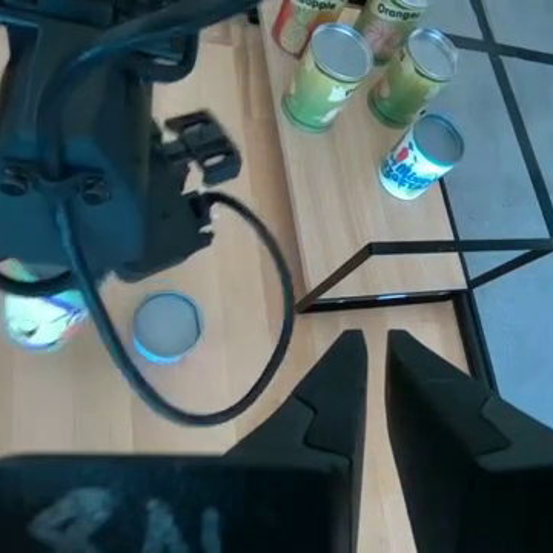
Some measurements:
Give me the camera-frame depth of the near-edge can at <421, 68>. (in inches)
Approximately 21.3 in.
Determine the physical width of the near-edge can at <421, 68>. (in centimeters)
Somewhere near 6.1 cm.
